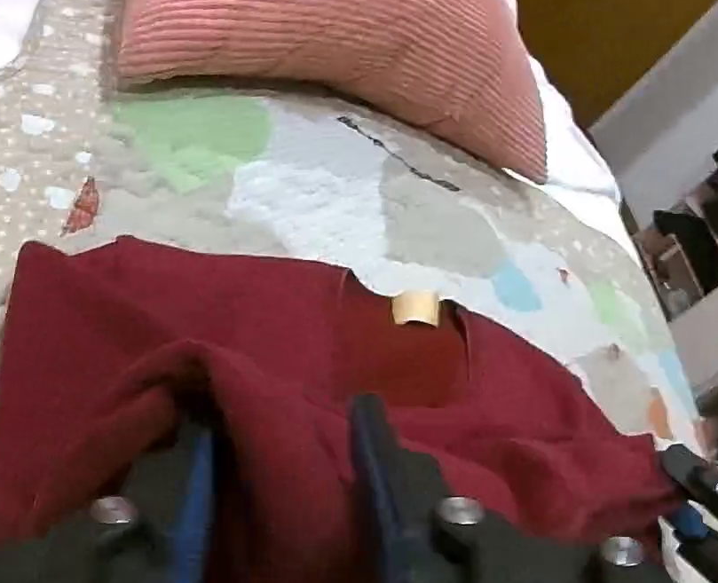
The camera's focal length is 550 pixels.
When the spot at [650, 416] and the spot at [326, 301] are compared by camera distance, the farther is the spot at [650, 416].
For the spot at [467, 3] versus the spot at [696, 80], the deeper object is the spot at [696, 80].
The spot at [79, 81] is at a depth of 0.251 metres.
